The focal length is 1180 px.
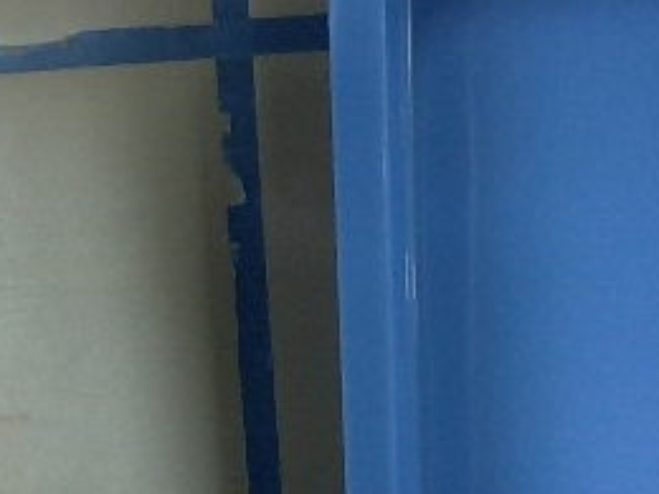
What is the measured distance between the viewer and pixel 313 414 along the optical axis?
0.350 m

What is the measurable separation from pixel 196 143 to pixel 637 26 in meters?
0.126

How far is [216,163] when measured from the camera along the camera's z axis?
0.327m

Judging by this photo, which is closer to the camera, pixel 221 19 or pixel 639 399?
pixel 221 19

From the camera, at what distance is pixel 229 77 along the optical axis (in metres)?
0.321

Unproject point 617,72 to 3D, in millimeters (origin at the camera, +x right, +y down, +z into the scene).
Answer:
(80, -49, 329)

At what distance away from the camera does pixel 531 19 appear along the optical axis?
1.059ft

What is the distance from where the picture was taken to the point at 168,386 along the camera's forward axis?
0.344m

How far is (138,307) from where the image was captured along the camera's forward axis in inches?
13.26

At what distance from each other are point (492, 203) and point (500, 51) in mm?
43

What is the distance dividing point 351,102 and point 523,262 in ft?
0.263

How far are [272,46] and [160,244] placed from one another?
64 millimetres

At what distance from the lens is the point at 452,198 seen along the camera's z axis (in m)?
0.335

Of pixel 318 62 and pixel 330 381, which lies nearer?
pixel 318 62

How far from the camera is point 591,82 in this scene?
0.329 metres

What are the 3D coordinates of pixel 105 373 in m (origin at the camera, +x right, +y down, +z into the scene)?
(-0.065, 0.037, 0.341)

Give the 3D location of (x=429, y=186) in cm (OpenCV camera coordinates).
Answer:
(2.8, -1.7, 33.3)

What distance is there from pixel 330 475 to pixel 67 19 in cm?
15.5

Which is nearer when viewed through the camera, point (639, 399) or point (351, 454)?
point (351, 454)

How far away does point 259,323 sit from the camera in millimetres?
341

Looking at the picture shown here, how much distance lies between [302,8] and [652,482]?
179 millimetres
